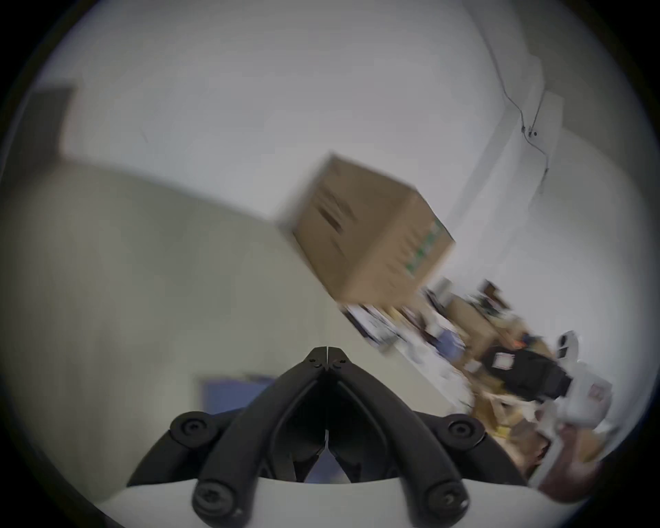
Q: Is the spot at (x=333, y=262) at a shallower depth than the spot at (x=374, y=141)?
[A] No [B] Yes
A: B
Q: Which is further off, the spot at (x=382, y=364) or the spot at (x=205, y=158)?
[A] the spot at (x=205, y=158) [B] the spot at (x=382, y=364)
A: A
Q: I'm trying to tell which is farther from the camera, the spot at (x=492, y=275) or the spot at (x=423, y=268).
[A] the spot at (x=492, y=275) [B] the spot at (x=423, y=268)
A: A
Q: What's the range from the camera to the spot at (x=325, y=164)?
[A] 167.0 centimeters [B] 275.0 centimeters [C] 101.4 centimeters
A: C
